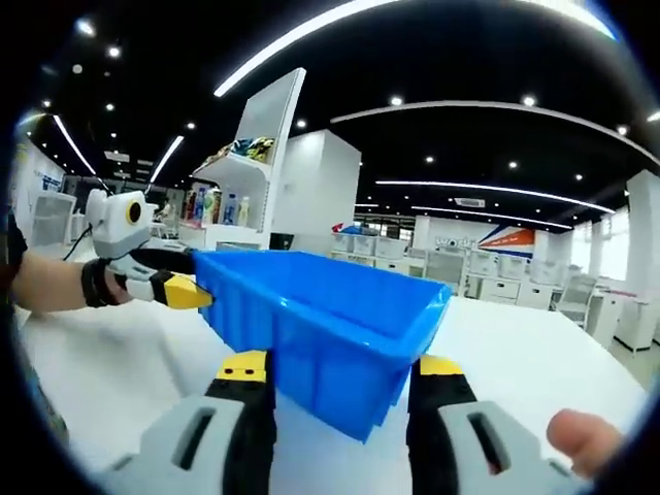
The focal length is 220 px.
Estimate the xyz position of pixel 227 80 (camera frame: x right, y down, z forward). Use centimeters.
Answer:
(-130.9, -192.6, 168.6)

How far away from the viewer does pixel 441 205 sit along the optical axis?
512.2cm

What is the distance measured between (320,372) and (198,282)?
17.8 cm

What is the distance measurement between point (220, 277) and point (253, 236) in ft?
3.454

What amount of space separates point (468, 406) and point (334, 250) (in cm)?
283.3

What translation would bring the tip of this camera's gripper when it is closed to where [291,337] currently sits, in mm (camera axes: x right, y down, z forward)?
(-36, -10, -27)

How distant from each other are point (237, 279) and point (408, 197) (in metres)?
5.510

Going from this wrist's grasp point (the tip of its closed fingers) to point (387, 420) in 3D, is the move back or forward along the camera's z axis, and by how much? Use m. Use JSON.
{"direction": "forward", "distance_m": 0.039}

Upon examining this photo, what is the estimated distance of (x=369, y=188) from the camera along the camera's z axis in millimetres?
5370

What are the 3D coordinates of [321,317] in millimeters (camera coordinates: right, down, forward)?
(-9, 31, 94)

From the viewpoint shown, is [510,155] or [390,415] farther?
[510,155]

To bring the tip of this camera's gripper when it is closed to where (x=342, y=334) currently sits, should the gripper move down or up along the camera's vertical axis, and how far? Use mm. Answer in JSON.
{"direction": "up", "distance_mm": 21}

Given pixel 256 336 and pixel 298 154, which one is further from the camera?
pixel 298 154

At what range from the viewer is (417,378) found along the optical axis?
0.244 feet

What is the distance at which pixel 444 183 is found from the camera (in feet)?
14.749

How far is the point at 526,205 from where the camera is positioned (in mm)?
4271

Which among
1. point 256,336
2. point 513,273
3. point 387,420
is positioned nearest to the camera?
point 256,336

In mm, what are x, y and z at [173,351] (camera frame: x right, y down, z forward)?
(-225, 138, 203)

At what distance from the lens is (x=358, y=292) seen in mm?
246

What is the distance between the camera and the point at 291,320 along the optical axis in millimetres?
99

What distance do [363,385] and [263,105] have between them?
1808 mm

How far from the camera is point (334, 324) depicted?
8.9 cm

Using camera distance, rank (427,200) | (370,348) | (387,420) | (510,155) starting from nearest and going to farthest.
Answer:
(370,348), (387,420), (510,155), (427,200)

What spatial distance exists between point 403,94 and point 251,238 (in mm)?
2608

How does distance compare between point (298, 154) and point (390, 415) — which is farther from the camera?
point (298, 154)

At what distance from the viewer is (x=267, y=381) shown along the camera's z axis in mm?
75

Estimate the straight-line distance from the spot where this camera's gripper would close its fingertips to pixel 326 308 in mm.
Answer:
147
